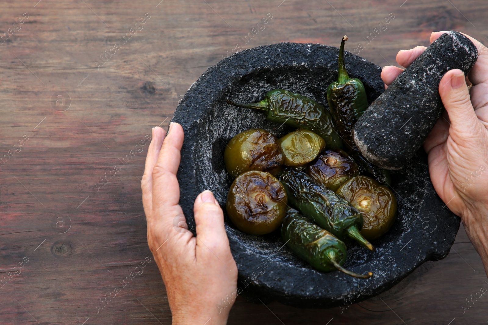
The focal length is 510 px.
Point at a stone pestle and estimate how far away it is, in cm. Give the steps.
Position in the image: (411, 104)
Edges: (368, 159), (463, 34)
Size in pixels = √((463 - 368)² + (159 - 34)²) = 157 px
Actual size ≈ 11.1 cm
Distance = focal length × actual size / size in pixels = 510 × 11.1 / 157 = 36.1 cm
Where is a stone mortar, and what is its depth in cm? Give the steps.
Position in the image: (270, 249)
Edges: (207, 70), (391, 286)
Size in pixels = √((391 - 207)² + (286 - 70)²) = 284 px
Actual size ≈ 20.8 cm
Distance = focal length × actual size / size in pixels = 510 × 20.8 / 284 = 37.4 cm
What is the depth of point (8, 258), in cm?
42.5
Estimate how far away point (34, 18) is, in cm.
49.5
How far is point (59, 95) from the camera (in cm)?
47.3
